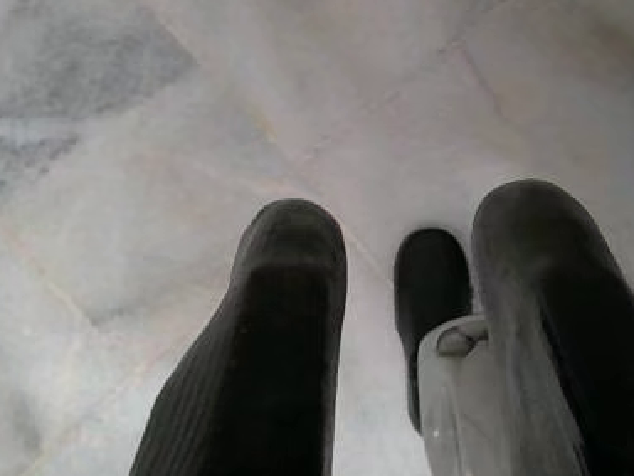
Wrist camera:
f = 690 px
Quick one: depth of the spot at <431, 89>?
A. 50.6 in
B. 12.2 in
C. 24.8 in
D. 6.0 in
C. 24.8 in
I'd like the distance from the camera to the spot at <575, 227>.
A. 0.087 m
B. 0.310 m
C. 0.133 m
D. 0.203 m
A. 0.087 m
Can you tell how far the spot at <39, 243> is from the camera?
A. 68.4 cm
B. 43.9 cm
A. 68.4 cm
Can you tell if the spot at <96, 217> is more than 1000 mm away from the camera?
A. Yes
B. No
B. No
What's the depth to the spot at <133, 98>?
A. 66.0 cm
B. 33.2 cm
A. 66.0 cm
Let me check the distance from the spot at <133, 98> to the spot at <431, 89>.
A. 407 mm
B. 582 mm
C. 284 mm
C. 284 mm
